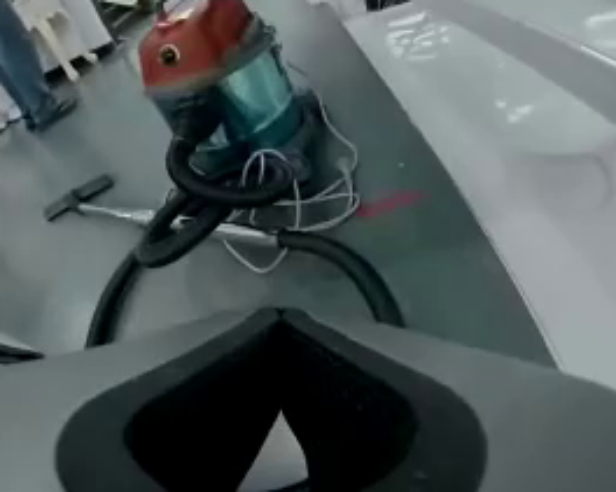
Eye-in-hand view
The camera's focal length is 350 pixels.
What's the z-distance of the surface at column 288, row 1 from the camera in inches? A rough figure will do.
74
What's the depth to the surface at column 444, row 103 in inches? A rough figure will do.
38
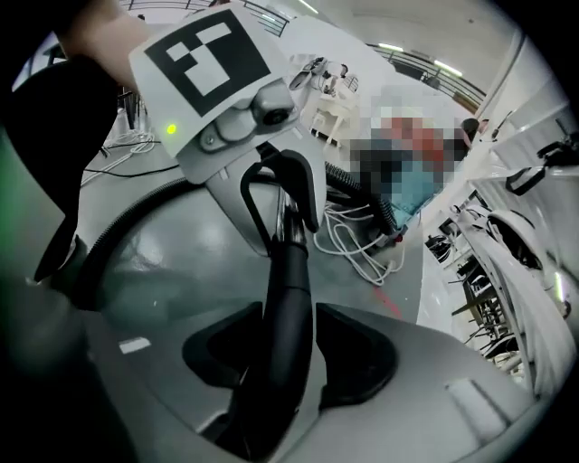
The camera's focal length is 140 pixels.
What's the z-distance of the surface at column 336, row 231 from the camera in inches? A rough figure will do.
18
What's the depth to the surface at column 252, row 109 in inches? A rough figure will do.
3
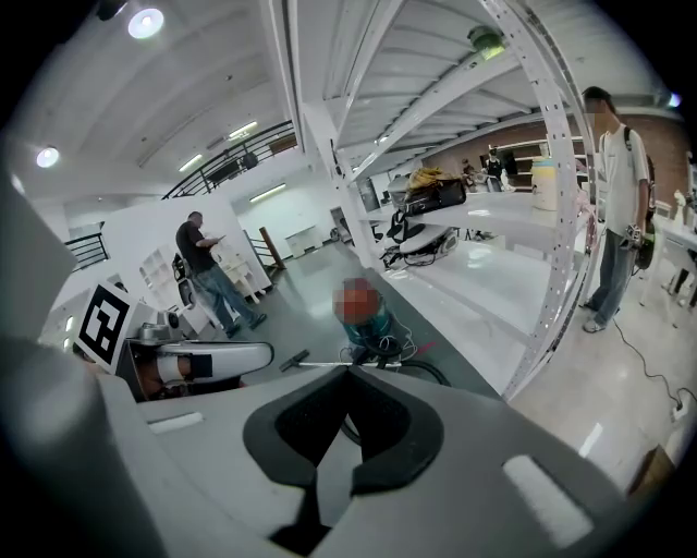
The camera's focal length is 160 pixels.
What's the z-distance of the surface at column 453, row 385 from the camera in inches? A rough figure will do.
26
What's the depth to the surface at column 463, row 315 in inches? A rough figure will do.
44
